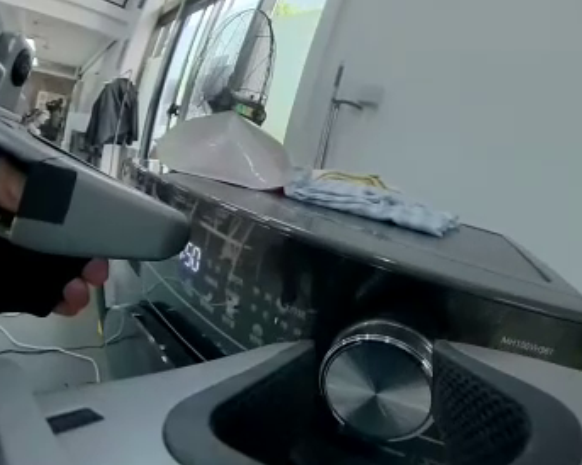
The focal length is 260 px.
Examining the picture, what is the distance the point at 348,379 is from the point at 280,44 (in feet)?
6.076

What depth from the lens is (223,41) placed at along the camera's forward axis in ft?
6.100

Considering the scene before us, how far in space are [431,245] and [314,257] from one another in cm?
10.1

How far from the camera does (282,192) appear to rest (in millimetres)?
331

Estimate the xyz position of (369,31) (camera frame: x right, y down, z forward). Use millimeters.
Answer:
(257, -799, 819)

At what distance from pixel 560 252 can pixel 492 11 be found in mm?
874

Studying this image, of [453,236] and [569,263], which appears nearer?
[453,236]

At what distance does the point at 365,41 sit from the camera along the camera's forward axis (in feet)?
2.729

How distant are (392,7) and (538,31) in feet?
1.849

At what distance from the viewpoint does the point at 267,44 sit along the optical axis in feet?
5.059

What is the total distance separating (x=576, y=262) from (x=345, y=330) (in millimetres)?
866

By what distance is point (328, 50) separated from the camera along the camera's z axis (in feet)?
3.066

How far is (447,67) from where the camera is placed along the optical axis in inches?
25.81

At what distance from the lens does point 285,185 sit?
322mm

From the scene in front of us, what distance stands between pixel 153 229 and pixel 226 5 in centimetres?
269.9

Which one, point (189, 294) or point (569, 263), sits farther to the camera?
point (569, 263)

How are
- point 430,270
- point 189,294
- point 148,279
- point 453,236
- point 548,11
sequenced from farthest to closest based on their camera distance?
1. point 548,11
2. point 148,279
3. point 453,236
4. point 189,294
5. point 430,270

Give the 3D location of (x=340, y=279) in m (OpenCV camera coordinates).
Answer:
(0.026, 0.025, 0.137)

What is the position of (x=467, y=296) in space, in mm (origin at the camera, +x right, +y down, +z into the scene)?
(80, 32, 100)

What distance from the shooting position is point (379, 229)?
21.2 cm

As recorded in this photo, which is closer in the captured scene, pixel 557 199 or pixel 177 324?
pixel 177 324

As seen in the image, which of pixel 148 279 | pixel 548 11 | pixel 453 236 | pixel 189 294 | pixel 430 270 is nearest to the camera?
pixel 430 270

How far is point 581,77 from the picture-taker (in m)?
0.375
